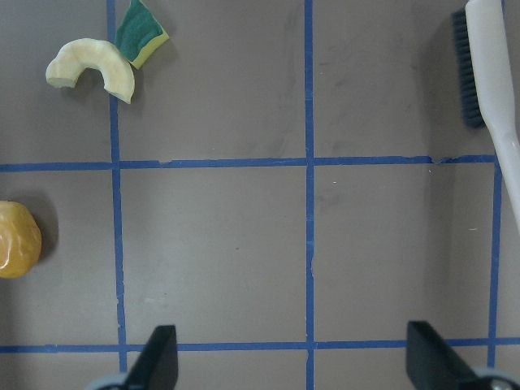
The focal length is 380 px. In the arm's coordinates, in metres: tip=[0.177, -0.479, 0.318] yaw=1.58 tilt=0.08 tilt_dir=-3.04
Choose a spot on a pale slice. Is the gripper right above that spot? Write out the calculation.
Pale slice: pixel (84, 53)
Going straight down, the gripper lands at: (274, 238)
Offset right in the image ≈ -0.219 m
Offset up in the image ≈ 0.224 m
Image right, in the arm's axes = (cos(yaw), sin(yaw)) = (cos(1.58), sin(1.58)) = (-0.009, 1.000)
Image up, in the arm's axes = (-sin(yaw), cos(yaw)) = (-1.000, -0.009)
Move = offset right × image right + offset up × image up = -0.219 × (-0.009, 1.000) + 0.224 × (-1.000, -0.009) = (-0.222, -0.221) m
Target = tip + move = (0.177, -0.479) + (-0.222, -0.221) = (-0.045, -0.700) m
Distance to move = √((-0.222)² + (-0.221)²) = 0.313 m
Lined up (within 0.02 m)? 0.313 ≥ 0.02, so no
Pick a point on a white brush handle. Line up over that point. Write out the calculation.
White brush handle: pixel (484, 18)
Going straight down, the gripper lands at: (274, 238)
Offset right in the image ≈ 0.234 m
Offset up in the image ≈ 0.248 m
Image right, in the arm's axes = (cos(yaw), sin(yaw)) = (cos(1.58), sin(1.58)) = (-0.009, 1.000)
Image up, in the arm's axes = (-sin(yaw), cos(yaw)) = (-1.000, -0.009)
Move = offset right × image right + offset up × image up = 0.234 × (-0.009, 1.000) + 0.248 × (-1.000, -0.009) = (-0.250, 0.232) m
Target = tip + move = (0.177, -0.479) + (-0.250, 0.232) = (-0.073, -0.247) m
Distance to move = √((-0.250)² + 0.232²) = 0.341 m
Lined up to begin with (within 0.02 m)? 0.341 ≥ 0.02, so no
